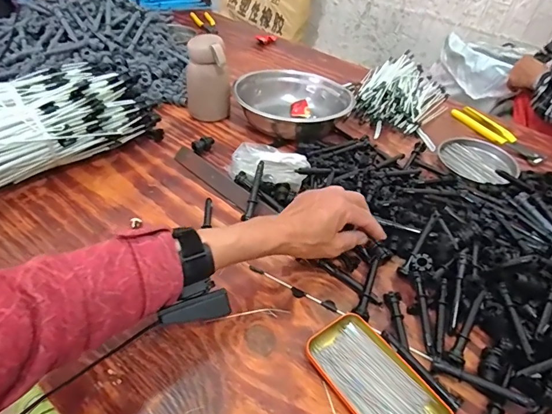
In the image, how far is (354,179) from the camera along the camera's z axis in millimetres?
601

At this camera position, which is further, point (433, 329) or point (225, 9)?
point (225, 9)

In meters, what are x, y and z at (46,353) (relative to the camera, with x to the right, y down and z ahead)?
(-0.168, 0.108, 0.289)

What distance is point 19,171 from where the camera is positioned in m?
0.561

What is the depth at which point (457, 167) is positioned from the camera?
27.77 inches

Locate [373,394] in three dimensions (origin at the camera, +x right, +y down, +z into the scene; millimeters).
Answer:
(96, 184, 384)

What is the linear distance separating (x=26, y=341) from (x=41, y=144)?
0.365 m

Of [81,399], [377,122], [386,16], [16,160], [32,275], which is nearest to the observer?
[32,275]

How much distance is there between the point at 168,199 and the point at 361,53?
164.3 cm

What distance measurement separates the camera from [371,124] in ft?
2.602

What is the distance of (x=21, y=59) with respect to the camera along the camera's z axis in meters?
0.828

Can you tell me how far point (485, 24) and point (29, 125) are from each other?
165.1 centimetres

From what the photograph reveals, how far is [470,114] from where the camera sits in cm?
86.1

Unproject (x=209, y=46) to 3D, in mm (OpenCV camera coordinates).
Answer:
(-114, -279, 675)

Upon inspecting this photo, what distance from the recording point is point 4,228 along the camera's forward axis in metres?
0.530

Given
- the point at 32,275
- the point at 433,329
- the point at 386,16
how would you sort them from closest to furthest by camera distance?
the point at 32,275
the point at 433,329
the point at 386,16

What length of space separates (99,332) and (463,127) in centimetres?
79.3

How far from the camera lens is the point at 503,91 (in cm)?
124.9

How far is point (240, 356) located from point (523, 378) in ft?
0.948

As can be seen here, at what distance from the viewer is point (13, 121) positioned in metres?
0.546

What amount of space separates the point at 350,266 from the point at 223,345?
7.41 inches

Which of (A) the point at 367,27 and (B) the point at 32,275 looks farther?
(A) the point at 367,27

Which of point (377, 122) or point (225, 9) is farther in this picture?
point (225, 9)
